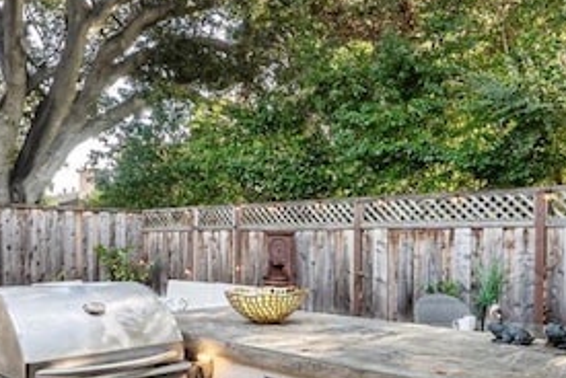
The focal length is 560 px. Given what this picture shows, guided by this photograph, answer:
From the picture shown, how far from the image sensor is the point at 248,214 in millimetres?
8025

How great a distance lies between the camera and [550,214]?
5719mm

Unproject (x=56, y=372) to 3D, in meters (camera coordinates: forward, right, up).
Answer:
(1.72, -0.74, -0.60)

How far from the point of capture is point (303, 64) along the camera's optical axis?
8903 mm

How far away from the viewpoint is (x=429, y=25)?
8.17m

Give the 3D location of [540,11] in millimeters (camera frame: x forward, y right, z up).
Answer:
(7747, 3212, 2202)

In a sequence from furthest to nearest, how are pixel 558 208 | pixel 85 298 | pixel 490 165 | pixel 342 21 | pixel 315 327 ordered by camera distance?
pixel 342 21, pixel 490 165, pixel 558 208, pixel 315 327, pixel 85 298

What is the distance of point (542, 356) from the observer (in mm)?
2053

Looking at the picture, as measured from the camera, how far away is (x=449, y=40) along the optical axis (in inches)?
315

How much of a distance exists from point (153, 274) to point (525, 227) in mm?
5659

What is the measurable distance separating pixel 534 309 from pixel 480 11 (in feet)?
14.1

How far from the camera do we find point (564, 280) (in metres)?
5.53

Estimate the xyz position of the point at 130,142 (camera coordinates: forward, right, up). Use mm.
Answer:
(11189, -3084, 887)

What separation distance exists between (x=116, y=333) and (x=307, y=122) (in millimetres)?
7209

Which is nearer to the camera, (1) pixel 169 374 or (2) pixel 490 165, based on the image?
(1) pixel 169 374

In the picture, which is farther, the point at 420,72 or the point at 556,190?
the point at 420,72

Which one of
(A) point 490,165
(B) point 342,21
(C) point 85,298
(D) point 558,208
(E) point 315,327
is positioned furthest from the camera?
(B) point 342,21

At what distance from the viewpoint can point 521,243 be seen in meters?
5.78

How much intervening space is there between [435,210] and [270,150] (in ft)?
10.2

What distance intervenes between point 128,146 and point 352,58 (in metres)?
5.01

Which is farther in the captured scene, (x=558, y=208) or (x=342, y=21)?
(x=342, y=21)

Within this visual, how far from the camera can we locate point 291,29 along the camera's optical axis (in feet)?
30.6

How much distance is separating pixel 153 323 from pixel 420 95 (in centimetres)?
658
